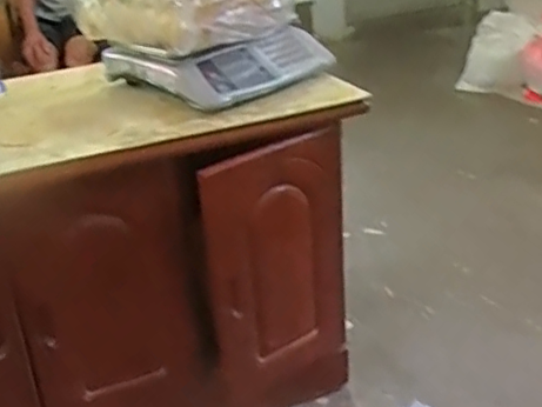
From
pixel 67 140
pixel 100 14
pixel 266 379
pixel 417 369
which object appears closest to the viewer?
pixel 67 140

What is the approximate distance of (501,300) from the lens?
1.98 m

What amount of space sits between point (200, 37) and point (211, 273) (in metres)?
0.42

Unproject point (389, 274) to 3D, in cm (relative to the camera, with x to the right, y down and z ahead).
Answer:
(37.4, 22.4, 221.2)

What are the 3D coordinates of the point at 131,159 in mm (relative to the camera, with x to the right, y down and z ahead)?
(-228, -72, 1115)

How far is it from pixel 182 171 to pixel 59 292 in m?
0.31

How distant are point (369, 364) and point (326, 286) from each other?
0.34 m

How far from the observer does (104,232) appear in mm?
1169

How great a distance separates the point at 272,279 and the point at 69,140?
1.516 feet

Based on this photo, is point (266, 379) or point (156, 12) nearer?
point (156, 12)

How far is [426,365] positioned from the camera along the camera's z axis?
1.60m

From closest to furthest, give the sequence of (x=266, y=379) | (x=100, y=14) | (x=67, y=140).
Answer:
(x=67, y=140)
(x=100, y=14)
(x=266, y=379)

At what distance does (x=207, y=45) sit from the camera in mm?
1184

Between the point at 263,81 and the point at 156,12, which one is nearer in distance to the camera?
the point at 156,12

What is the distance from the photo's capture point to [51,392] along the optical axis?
1.26m

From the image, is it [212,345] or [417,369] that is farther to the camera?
[417,369]

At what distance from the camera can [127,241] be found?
46.98 inches

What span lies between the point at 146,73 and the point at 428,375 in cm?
91.1

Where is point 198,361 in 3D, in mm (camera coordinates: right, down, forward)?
(-143, 309, 1355)

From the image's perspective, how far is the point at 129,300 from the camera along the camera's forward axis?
1.25m

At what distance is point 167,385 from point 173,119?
0.52m

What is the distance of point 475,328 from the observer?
5.320ft

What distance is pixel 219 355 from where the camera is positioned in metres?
1.36
